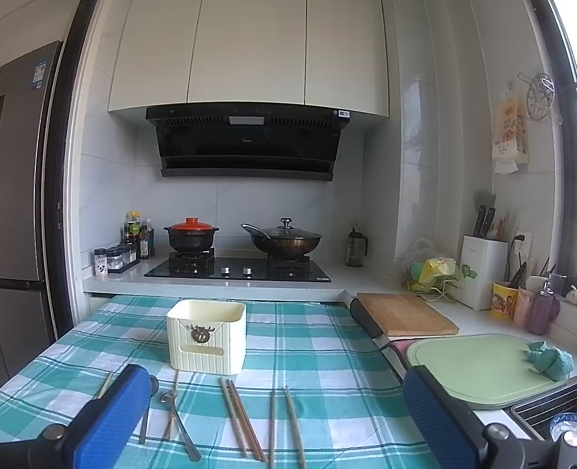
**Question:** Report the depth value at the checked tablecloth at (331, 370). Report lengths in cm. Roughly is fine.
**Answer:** 63 cm

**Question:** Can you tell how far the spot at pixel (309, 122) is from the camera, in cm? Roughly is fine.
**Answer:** 132 cm

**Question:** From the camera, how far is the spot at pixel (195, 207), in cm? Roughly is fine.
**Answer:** 160 cm

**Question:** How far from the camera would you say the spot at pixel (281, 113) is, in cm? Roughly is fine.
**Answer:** 123 cm

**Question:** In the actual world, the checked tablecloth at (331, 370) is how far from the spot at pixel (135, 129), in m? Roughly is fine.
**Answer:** 1.55 m

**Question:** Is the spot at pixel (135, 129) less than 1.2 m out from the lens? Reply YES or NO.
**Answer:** NO

